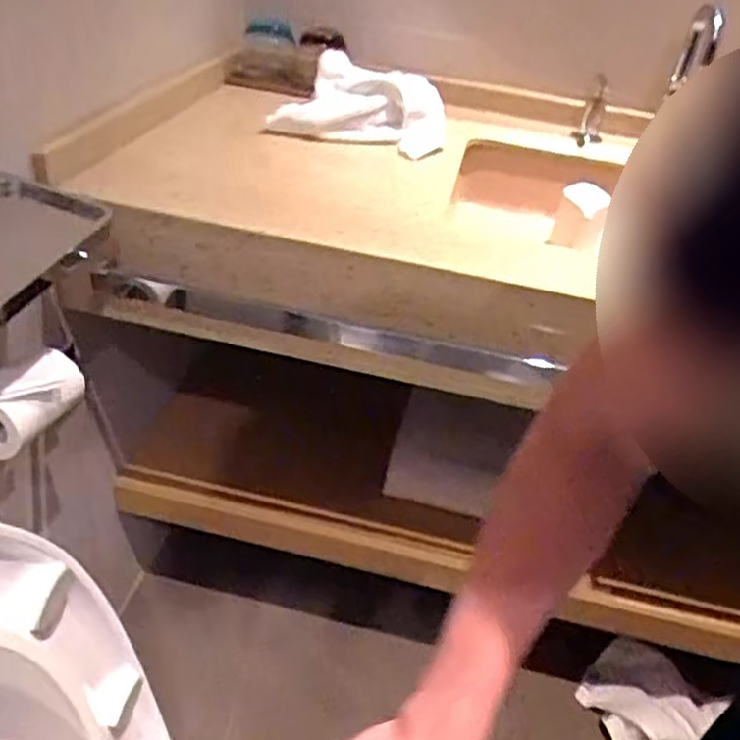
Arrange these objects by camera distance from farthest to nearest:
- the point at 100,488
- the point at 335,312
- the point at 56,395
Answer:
the point at 100,488, the point at 335,312, the point at 56,395

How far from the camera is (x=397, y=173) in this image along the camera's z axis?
0.94m

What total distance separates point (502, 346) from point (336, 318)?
0.598 feet

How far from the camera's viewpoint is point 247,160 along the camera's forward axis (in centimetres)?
89.8

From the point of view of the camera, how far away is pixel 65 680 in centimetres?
47.2

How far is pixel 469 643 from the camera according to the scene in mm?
448

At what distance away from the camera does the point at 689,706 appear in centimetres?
118.4

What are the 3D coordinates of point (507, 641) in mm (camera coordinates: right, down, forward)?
(84, 165, 432)

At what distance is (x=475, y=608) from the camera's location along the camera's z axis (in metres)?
0.45

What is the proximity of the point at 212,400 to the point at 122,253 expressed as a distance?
1.349ft

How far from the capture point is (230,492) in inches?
44.87

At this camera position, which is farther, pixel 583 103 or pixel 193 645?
pixel 193 645

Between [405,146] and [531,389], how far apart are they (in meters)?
0.41

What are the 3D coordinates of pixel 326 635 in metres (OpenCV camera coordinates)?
(-0.079, 0.481, 1.282)

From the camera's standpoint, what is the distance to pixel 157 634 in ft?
4.07

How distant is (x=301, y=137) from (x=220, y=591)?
32.61 inches

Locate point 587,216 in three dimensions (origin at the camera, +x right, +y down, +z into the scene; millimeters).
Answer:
(305, -215, 993)

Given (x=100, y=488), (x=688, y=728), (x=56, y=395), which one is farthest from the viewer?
(x=688, y=728)

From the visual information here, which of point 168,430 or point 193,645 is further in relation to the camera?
point 193,645

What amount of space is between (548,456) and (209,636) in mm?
994

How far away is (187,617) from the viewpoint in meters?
1.27

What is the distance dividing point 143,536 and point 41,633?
892 millimetres

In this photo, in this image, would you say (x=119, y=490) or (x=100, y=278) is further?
(x=119, y=490)
